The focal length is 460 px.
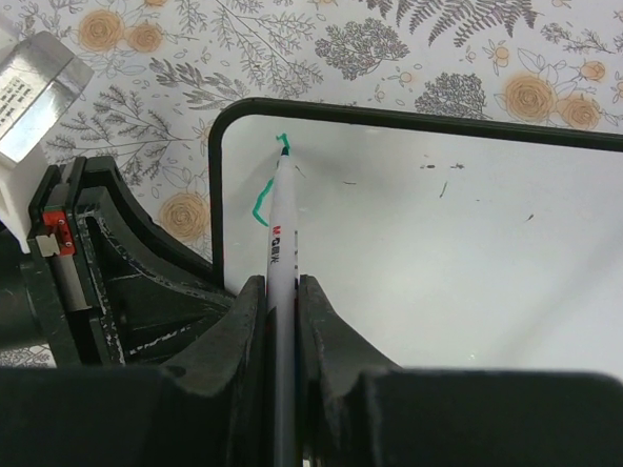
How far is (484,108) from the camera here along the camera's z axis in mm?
369

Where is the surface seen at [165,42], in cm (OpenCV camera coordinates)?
(-12.3, -16.1, 37.5)

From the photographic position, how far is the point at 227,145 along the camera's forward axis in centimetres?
19.1

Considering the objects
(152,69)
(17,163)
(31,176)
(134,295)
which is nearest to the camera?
(17,163)

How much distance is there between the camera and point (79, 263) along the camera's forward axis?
0.180 meters

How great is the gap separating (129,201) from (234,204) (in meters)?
0.055

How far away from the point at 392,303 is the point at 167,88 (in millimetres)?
257

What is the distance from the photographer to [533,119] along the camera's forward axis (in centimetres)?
36.8

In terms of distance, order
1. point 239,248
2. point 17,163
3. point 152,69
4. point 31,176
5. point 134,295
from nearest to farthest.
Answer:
point 17,163
point 31,176
point 134,295
point 239,248
point 152,69

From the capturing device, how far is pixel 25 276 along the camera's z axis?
16.9cm

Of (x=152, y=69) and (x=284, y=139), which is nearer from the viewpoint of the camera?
(x=284, y=139)

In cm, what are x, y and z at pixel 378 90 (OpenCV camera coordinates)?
(5.3, -11.5, 37.0)

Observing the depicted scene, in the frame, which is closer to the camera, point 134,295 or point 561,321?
point 134,295

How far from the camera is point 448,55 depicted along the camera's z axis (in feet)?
1.234

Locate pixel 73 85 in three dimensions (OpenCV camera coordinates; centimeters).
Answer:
(-8.2, -5.1, 15.0)

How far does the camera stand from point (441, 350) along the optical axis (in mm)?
260

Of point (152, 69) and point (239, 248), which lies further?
point (152, 69)

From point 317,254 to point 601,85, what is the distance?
0.987 feet

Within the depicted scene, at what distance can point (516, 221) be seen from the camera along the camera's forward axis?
0.205m

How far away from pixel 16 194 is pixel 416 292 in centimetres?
18.4

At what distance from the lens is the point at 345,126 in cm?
18.4

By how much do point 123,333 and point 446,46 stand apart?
0.329 m

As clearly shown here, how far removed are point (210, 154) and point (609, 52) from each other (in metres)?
0.357
